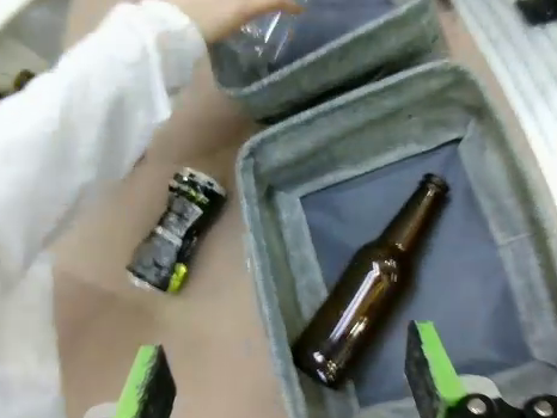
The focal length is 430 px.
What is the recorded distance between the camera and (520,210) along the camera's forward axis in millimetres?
326

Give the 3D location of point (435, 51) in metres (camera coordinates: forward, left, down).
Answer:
(0.399, -0.158, -0.159)

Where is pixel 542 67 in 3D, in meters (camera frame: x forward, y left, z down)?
(0.497, -0.361, -0.198)

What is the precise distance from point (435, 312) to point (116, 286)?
35.9 centimetres

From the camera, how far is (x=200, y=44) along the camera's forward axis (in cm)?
31.7

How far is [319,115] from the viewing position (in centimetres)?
35.9

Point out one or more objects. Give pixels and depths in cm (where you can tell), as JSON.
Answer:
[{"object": "brown glass bottle", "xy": [366, 284]}, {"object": "black-and-silver can", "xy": [173, 231], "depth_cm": 42.9}]

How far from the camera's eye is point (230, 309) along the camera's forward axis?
1.390 ft

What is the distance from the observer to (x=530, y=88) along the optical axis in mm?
497

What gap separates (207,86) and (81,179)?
0.273m

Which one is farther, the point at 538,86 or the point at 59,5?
the point at 59,5

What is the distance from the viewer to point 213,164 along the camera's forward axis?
48.4 cm

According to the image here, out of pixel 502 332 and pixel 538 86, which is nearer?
pixel 502 332

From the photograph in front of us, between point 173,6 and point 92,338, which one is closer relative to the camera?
point 173,6

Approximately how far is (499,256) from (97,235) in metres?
0.462

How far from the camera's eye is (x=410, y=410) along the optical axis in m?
0.324

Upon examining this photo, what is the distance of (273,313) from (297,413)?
0.262 ft

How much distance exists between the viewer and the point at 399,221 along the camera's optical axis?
34.1 centimetres
